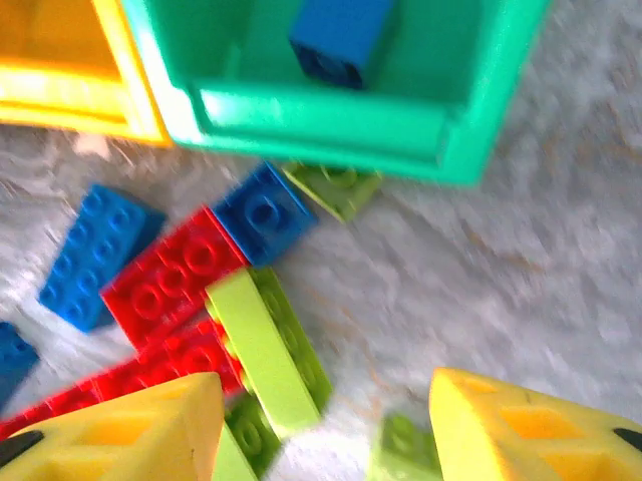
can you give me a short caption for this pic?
colorful toy bricks scattered by sorting bins
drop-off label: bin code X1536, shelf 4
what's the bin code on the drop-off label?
the bin code is X1536.
The lime brick at x=268, y=350 vs the point at x=367, y=239, which is nearer the lens?
Out of the lime brick at x=268, y=350 and the point at x=367, y=239, closest to the camera is the lime brick at x=268, y=350.
Along the viewing direction, how far away is the green bin at x=321, y=126, in centimetres?
In camera coordinates, the green bin at x=321, y=126 has a depth of 14.0 cm.
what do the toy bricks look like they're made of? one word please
plastic
How far does the point at x=52, y=44 lie from the point of view of this shot, in centimetres?
In camera coordinates, the point at x=52, y=44 has a depth of 20.3 cm.
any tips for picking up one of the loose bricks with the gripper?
grip it by its opposite flat sides
Quick one: depth of the point at x=177, y=44, in centimetres?
Looking through the camera, the point at x=177, y=44 is about 13.3 cm away.
